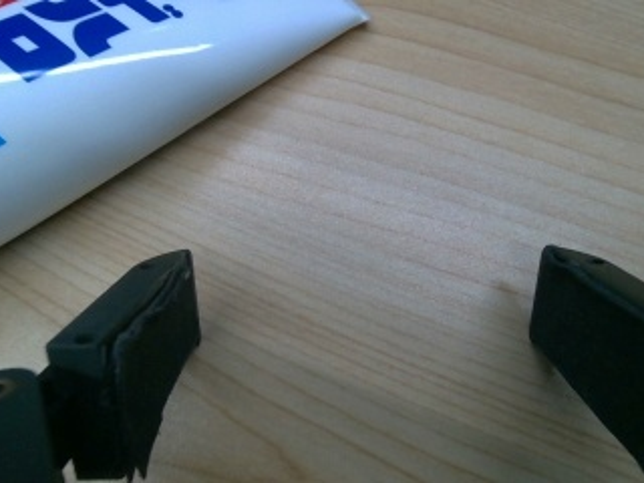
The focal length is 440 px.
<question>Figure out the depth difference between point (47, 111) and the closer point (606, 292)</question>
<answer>0.8 inches</answer>
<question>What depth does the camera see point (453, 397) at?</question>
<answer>4.0 inches</answer>
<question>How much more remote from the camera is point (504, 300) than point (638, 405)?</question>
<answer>1.7 inches</answer>
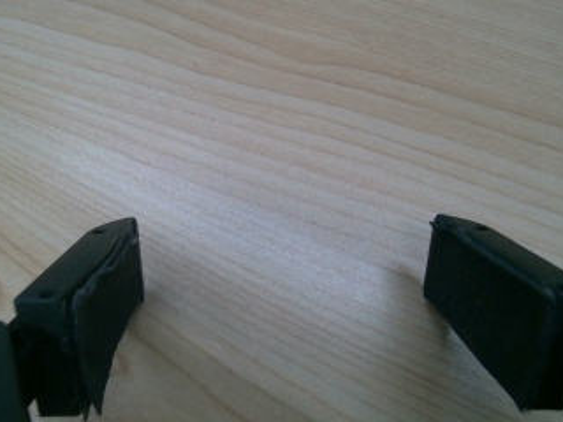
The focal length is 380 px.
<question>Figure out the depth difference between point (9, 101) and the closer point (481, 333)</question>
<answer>2.2 inches</answer>
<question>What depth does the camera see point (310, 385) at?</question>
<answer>3.8 inches</answer>
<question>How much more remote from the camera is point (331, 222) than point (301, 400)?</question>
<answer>0.9 inches</answer>
